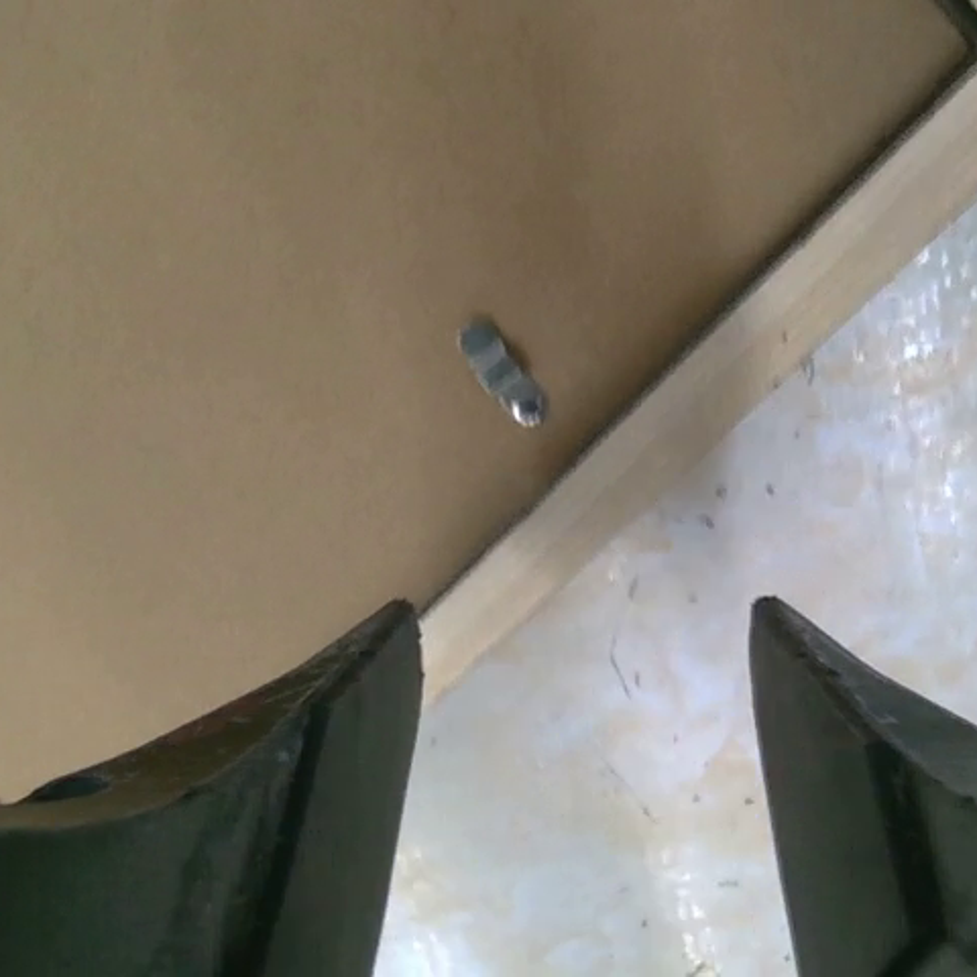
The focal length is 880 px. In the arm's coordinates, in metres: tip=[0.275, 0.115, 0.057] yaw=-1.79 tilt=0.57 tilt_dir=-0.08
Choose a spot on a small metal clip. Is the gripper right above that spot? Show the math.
Small metal clip: pixel (503, 377)
Where the gripper would land: (605, 538)
Error right in the picture: about -0.021 m
Error up in the picture: about 0.033 m
Picture right, in the arm's axes = (cos(yaw), sin(yaw)) = (cos(-1.79), sin(-1.79)) = (-0.217, -0.976)
Picture up, in the arm's axes = (-sin(yaw), cos(yaw)) = (0.976, -0.217)
Move = error right * picture right + error up * picture up = -0.021 * (-0.217, -0.976) + 0.033 * (0.976, -0.217) = (0.037, 0.013) m
New position = tip + move = (0.275, 0.115) + (0.037, 0.013) = (0.312, 0.128) m
Distance to move = sqrt(0.037^2 + 0.013^2) = 0.039 m
Lined up (within 0.02 m)? 0.039 >= 0.02, so no
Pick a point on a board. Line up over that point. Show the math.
Board: pixel (143, 224)
Where the gripper would land: (605, 538)
Error right in the picture: about -0.094 m
Error up in the picture: about 0.062 m
Picture right, in the arm's axes = (cos(yaw), sin(yaw)) = (cos(-1.79), sin(-1.79)) = (-0.217, -0.976)
Picture up, in the arm's axes = (-sin(yaw), cos(yaw)) = (0.976, -0.217)
Move = error right * picture right + error up * picture up = -0.094 * (-0.217, -0.976) + 0.062 * (0.976, -0.217) = (0.081, 0.078) m
New position = tip + move = (0.275, 0.115) + (0.081, 0.078) = (0.356, 0.193) m
Distance to move = sqrt(0.081^2 + 0.078^2) = 0.112 m
Already lined up (within 0.02 m)? 0.112 >= 0.02, so no
